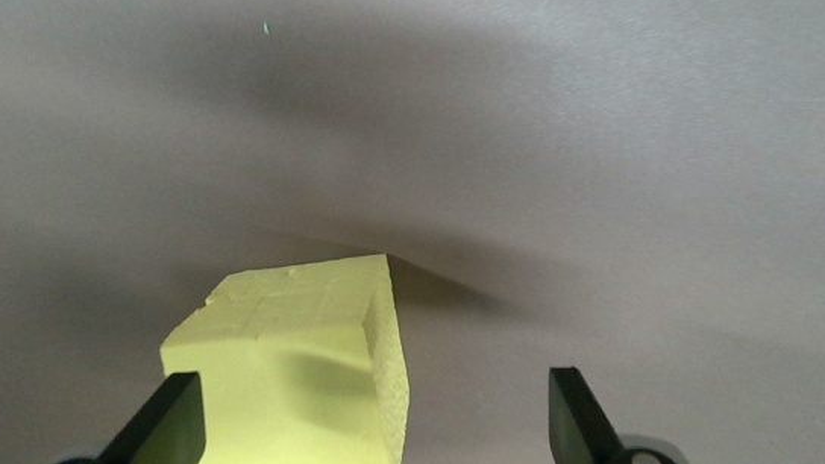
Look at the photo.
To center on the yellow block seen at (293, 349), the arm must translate left.
